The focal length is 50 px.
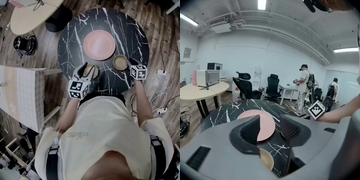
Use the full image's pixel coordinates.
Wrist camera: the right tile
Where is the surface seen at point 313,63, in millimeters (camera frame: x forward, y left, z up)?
(2370, -2542, 1557)

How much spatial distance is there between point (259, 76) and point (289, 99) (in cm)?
185.8

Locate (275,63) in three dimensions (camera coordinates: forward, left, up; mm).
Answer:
(2078, -215, 1099)

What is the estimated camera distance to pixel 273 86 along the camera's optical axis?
7.076 feet

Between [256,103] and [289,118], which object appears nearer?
[289,118]

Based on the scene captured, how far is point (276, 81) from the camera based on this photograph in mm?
2172

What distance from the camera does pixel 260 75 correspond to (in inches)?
79.05

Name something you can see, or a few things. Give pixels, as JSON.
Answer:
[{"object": "smaller beige round bowl", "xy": [266, 160]}]

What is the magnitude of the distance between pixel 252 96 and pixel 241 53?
1.895 m

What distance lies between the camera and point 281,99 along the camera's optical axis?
6.440 feet

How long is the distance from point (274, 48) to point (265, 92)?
1.911 metres

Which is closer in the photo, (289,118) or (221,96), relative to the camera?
(289,118)

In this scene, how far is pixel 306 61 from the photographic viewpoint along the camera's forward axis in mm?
2280

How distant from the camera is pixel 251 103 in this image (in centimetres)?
56.1

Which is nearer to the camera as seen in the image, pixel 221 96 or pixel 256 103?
pixel 256 103

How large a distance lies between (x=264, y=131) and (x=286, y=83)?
232.8 cm

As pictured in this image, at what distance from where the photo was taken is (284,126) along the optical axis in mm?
76

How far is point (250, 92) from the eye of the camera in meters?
1.086
